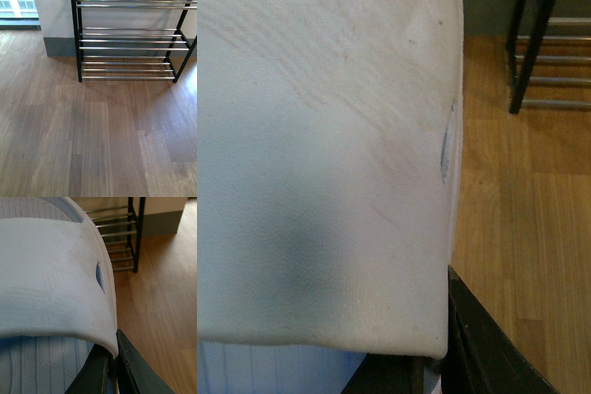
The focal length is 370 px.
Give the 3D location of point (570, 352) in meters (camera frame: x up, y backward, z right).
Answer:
(-0.193, -0.450, 0.218)

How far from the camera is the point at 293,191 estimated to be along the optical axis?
0.065 m

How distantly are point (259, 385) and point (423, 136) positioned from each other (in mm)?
88

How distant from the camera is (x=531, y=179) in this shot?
1.893ft

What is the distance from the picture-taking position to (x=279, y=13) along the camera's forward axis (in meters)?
0.070

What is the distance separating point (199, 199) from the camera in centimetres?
6.6

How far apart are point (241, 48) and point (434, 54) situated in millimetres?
38

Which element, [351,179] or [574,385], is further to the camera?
[574,385]

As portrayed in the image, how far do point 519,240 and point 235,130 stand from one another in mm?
514

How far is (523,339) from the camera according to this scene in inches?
18.31

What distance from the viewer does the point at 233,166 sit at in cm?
6.6

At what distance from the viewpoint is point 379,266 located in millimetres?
66

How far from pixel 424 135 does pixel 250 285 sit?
0.138 ft

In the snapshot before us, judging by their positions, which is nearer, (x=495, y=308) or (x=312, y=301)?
(x=312, y=301)

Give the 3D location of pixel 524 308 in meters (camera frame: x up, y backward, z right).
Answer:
(-0.147, -0.484, 0.173)

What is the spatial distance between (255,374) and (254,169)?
73mm

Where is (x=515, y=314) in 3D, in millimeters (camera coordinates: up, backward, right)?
(-155, -481, 159)

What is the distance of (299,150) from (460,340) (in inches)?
1.80

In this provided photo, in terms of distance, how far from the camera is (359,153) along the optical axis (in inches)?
2.64

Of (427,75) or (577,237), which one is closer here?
(427,75)

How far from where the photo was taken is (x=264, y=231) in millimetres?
64
